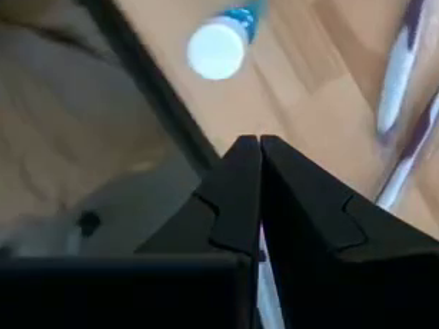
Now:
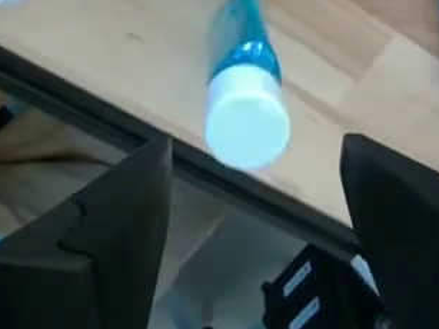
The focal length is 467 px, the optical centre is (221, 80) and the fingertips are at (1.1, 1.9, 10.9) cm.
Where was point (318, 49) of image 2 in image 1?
[291, 57]
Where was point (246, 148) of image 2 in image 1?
[207, 54]
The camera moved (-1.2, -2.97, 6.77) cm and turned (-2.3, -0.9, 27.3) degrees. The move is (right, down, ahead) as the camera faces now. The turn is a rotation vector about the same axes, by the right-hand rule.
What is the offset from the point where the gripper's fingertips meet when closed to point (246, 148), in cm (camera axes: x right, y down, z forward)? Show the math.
Match in image 1: (207, 54)
Lens distortion: small
With the camera's turn undone = (207, 54) rotated by (2.3, 0.9, -27.3) degrees = (199, 43)
Shift in y = 43 − 148 = -105 px
Pixels from centre = 43 − 80 = -37 px
Depth = (focal length × move down − pixels from centre × move ahead) ÷ shift = (467 × (-2.97) − (-37) × 6.77) ÷ (-105) = (-1386.99 − (-250.49)) ÷ (-105) = -1136.5 ÷ (-105) = 10.8 cm
Right of the camera = (x − centre x) × depth ÷ focal length = (246 − 221) × 10.8 ÷ 467 = 0.6 cm
Down from the camera = (y − centre y) × depth ÷ focal length = (148 − 80) × 10.8 ÷ 467 = 1.6 cm
Offset = (right, down, depth) − fingertips = (0.6, 1.6, 10.8) − (1.1, 1.9, 10.9) = (-0.5, -0.3, -0.1) cm
If I closed now, would that point be between the fingertips? yes
